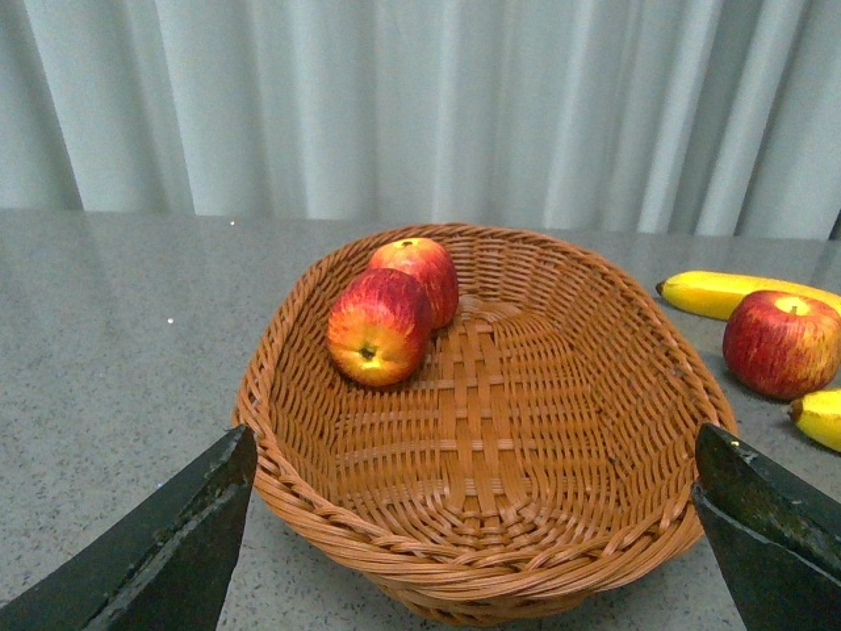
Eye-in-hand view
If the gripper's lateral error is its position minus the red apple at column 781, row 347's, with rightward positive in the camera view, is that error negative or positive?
negative

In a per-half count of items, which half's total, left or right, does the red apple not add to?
left

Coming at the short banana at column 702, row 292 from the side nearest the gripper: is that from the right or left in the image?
left

